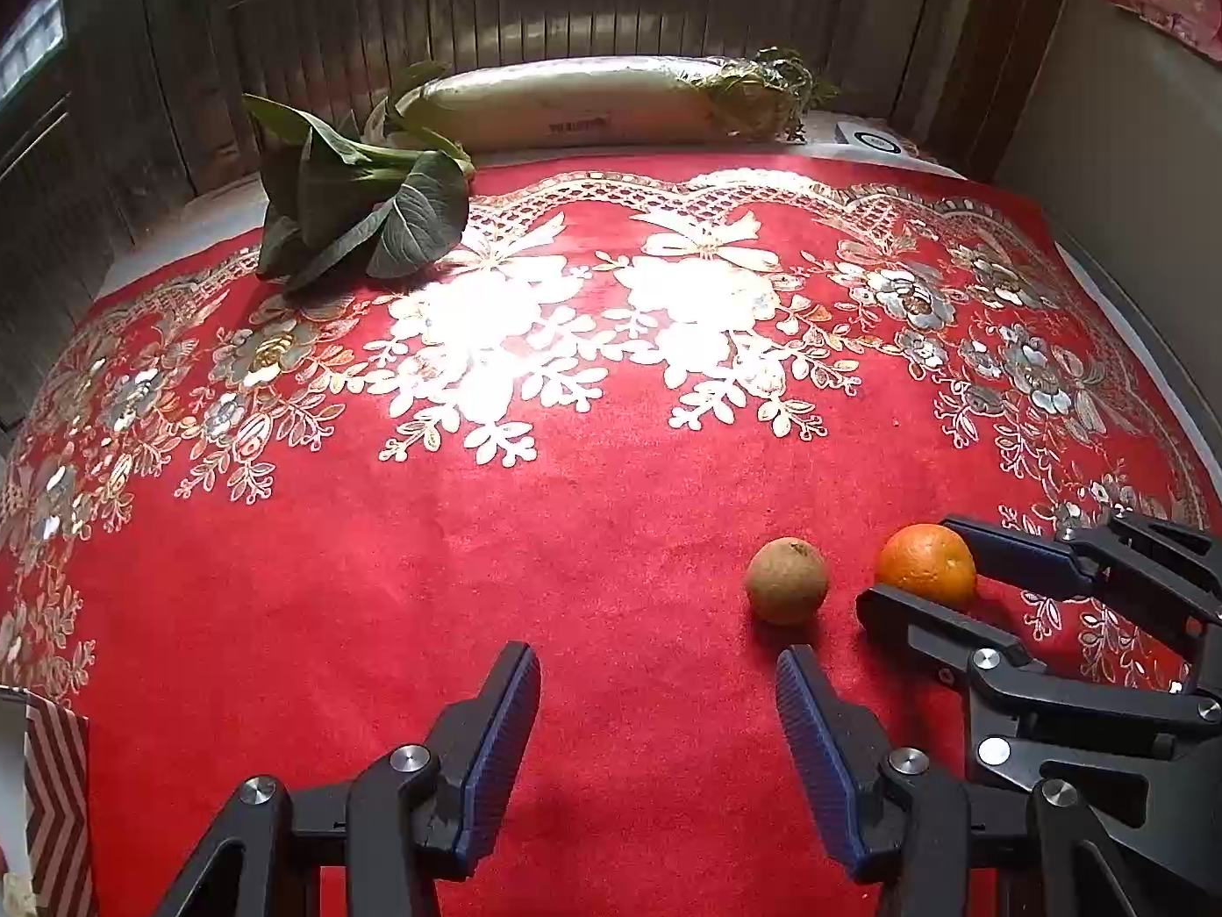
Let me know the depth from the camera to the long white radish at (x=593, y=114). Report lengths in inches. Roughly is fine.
Looks like 11 in.
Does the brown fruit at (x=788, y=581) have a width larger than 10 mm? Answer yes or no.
Yes
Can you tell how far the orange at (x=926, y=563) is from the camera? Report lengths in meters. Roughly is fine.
It's roughly 0.14 m from the lens.
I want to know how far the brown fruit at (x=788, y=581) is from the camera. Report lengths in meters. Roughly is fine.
I'd say 0.15 m.
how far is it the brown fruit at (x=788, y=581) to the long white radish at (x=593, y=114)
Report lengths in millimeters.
About 330 mm.
